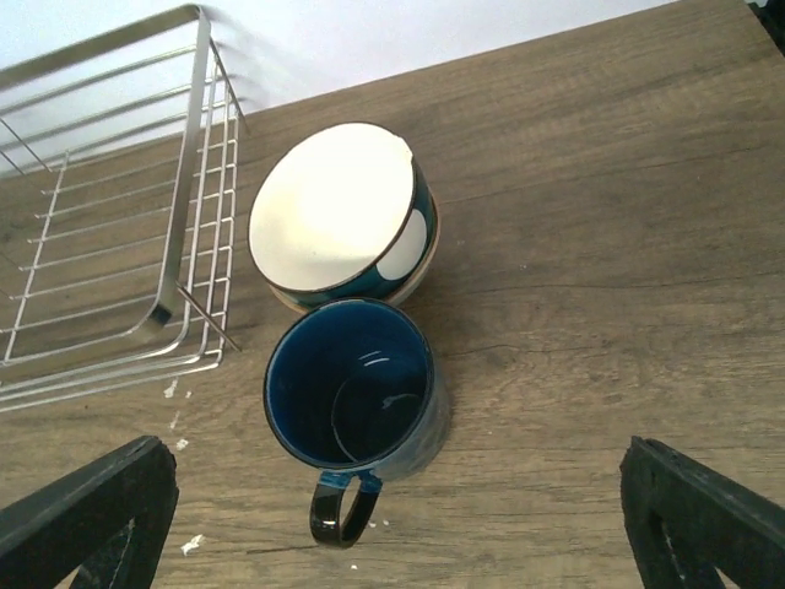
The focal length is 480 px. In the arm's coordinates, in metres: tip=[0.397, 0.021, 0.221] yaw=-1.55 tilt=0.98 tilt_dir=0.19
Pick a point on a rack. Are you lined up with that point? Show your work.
Rack: pixel (115, 270)
Where the gripper would land if it went straight down: (483, 532)
Error right in the image: about -0.314 m
Error up in the image: about 0.216 m
Image right, in the arm's axes = (cos(yaw), sin(yaw)) = (cos(-1.55), sin(-1.55)) = (0.021, -1.000)
Image up, in the arm's axes = (-sin(yaw), cos(yaw)) = (1.000, 0.021)
Move = error right * image right + error up * image up = -0.314 * (0.021, -1.000) + 0.216 * (1.000, 0.021) = (0.209, 0.319) m
Target = tip + move = (0.397, 0.021) + (0.209, 0.319) = (0.606, 0.340) m
Distance to move = sqrt(0.209^2 + 0.319^2) = 0.381 m
Lined up (within 0.02 m)? 0.381 >= 0.02, so no
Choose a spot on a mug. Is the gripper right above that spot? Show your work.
Mug: pixel (345, 221)
Where the gripper would land if it went straight down: (483, 532)
Error right in the image: about -0.059 m
Error up in the image: about 0.158 m
Image right, in the arm's axes = (cos(yaw), sin(yaw)) = (cos(-1.55), sin(-1.55)) = (0.021, -1.000)
Image up, in the arm's axes = (-sin(yaw), cos(yaw)) = (1.000, 0.021)
Move = error right * image right + error up * image up = -0.059 * (0.021, -1.000) + 0.158 * (1.000, 0.021) = (0.157, 0.062) m
Target = tip + move = (0.397, 0.021) + (0.157, 0.062) = (0.554, 0.083) m
Distance to move = sqrt(0.157^2 + 0.062^2) = 0.169 m
Lined up (within 0.02 m)? 0.169 >= 0.02, so no
